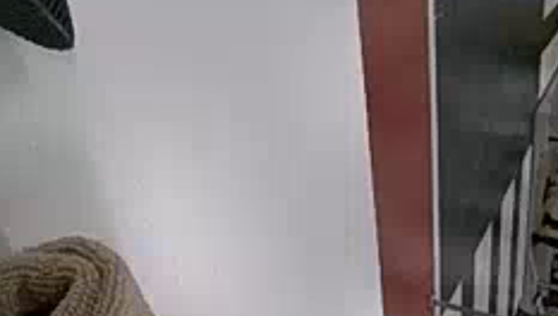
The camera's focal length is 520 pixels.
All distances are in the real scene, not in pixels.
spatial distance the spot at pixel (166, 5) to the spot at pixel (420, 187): 2.82 m.
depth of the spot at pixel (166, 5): 0.23 m.
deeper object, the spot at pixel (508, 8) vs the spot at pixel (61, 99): The spot at pixel (508, 8).
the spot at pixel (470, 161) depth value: 3.61 m.
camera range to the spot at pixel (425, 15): 2.67 m.
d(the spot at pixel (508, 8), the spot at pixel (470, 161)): 1.36 m.
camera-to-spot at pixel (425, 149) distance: 2.89 m.
